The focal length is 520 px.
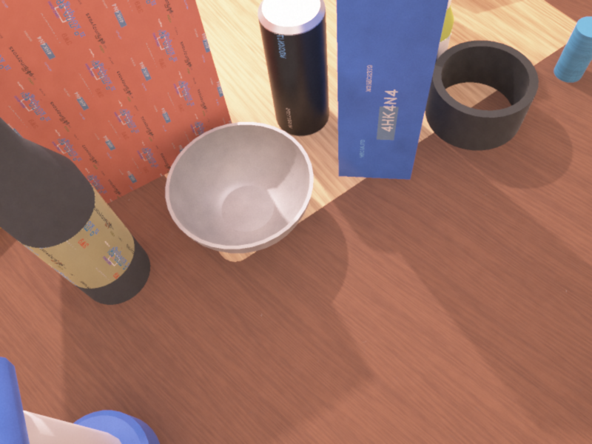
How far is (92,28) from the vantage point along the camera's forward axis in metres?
0.345

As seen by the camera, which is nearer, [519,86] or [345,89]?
[345,89]

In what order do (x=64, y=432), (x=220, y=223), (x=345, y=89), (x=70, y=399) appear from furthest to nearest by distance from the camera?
(x=220, y=223), (x=70, y=399), (x=345, y=89), (x=64, y=432)

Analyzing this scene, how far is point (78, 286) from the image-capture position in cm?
40.7

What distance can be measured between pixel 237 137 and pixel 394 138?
0.459 feet

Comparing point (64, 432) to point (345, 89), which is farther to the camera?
point (345, 89)

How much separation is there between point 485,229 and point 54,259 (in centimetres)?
34.1

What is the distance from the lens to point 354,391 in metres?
0.392

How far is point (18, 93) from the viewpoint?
35.4 centimetres

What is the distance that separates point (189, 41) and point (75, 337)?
0.257 meters

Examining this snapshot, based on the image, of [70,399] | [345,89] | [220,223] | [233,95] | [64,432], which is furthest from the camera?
[233,95]

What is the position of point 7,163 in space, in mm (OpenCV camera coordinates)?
(-160, -33, 287)

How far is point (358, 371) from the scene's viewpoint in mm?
398

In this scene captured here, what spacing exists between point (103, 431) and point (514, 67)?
0.456 metres

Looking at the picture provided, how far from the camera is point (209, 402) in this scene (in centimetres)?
39.6

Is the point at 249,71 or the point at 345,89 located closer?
the point at 345,89

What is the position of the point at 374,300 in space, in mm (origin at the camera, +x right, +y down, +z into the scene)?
(64, 64, 423)

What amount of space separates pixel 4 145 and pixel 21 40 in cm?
8.7

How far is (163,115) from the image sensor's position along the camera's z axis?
438mm

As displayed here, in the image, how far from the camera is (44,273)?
459 mm

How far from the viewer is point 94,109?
39.6cm

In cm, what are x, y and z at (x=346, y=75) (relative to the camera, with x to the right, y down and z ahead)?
(3.6, -10.3, 36.5)

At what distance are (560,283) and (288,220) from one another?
0.748ft
